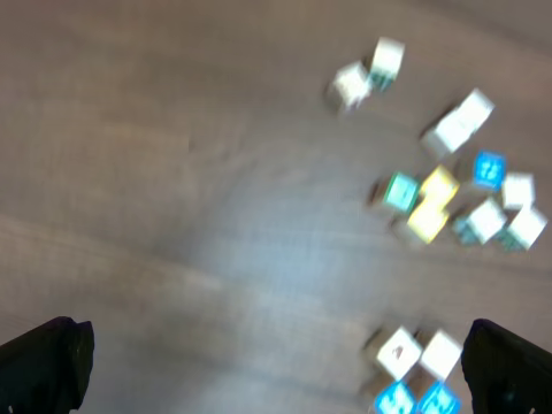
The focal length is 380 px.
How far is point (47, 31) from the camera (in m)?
0.375
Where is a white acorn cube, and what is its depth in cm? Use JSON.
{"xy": [442, 139], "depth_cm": 38.7}
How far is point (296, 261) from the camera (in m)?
0.369
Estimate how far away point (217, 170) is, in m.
0.374
